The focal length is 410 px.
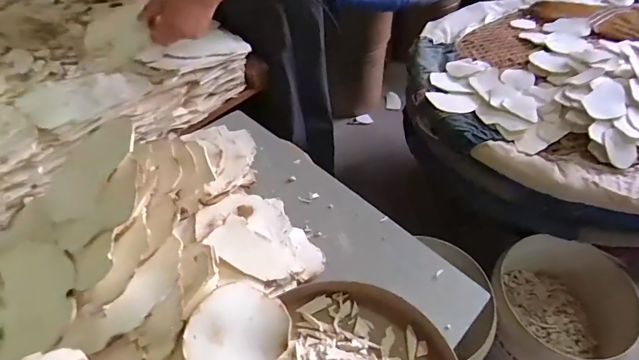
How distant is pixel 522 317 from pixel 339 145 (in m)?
0.94

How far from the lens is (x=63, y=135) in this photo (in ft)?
2.18

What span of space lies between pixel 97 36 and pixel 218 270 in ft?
1.27

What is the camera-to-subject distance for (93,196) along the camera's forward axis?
1.801 feet

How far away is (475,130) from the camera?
0.84 metres

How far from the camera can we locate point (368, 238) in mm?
665

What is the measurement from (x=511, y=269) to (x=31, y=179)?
0.97m

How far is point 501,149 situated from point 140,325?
0.69 meters

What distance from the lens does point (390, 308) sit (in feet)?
1.83

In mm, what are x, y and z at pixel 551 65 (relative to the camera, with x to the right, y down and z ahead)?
(530, -263, 893)

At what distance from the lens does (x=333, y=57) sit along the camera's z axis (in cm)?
155.5

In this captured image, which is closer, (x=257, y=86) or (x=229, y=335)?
(x=229, y=335)

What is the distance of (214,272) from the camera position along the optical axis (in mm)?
552

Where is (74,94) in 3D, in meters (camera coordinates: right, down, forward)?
(-0.380, -0.133, 0.718)

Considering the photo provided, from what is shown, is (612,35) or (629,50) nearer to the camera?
(629,50)

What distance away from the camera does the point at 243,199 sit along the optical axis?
0.68 meters

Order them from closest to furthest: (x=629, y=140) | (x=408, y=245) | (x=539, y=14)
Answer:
1. (x=408, y=245)
2. (x=629, y=140)
3. (x=539, y=14)

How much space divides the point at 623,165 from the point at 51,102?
3.243 feet

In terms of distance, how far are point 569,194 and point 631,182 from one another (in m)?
0.11

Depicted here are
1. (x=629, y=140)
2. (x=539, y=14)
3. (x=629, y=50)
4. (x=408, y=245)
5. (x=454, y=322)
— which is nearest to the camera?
(x=454, y=322)

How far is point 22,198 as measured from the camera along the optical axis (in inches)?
26.98

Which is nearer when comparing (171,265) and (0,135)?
(171,265)

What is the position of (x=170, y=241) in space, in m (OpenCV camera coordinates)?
(-0.187, 0.079, 0.557)
